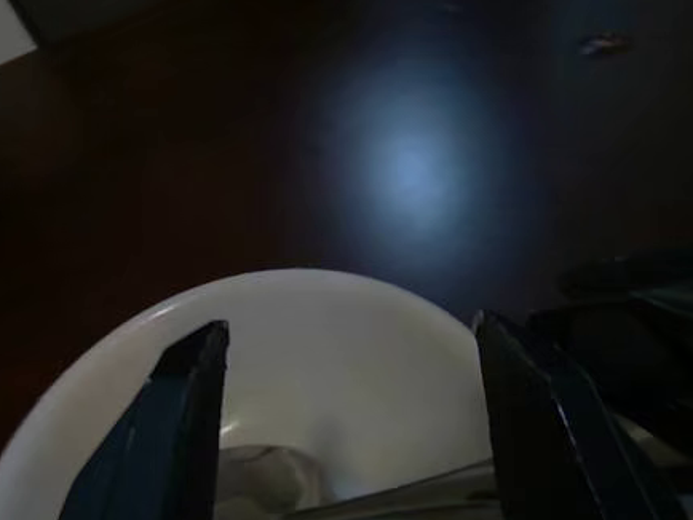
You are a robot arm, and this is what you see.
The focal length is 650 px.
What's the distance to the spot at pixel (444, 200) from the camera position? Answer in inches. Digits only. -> 10.9
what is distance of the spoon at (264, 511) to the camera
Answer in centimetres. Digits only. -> 17.2
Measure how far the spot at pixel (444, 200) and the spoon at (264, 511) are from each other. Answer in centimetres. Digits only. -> 15.4
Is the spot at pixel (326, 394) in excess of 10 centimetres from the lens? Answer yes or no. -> yes
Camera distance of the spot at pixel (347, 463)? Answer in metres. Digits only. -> 0.187
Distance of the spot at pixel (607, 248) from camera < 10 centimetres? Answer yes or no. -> no
